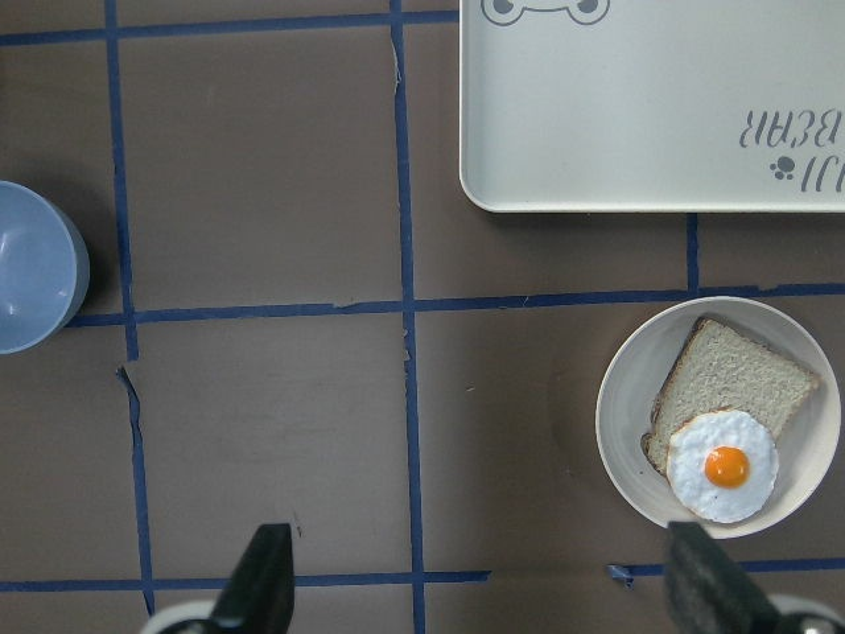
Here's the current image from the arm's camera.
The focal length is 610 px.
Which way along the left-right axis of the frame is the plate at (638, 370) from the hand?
right
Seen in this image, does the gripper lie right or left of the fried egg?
left
